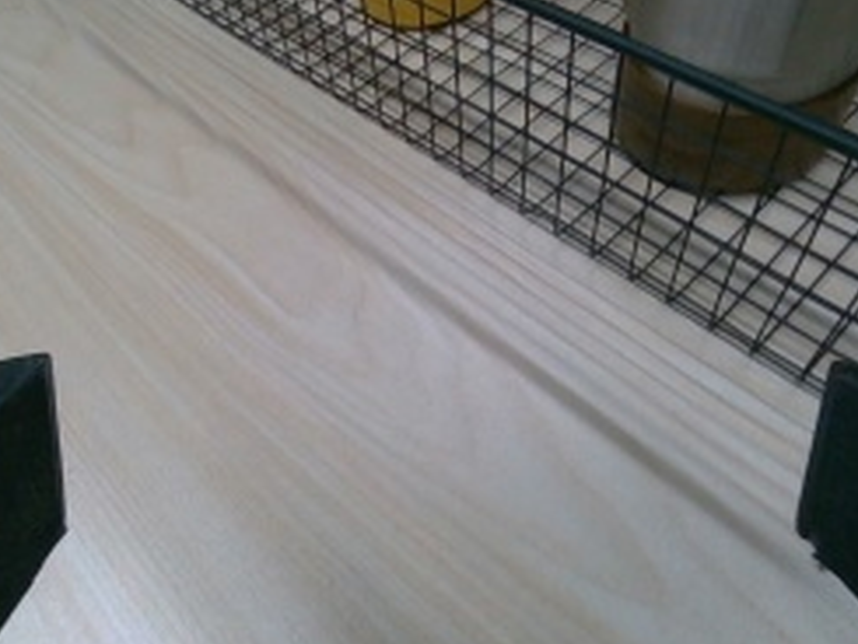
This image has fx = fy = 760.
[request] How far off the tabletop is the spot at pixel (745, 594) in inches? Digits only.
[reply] 0.0
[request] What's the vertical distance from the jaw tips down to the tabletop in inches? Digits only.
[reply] 3.6
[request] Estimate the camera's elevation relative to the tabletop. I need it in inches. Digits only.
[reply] 7.4
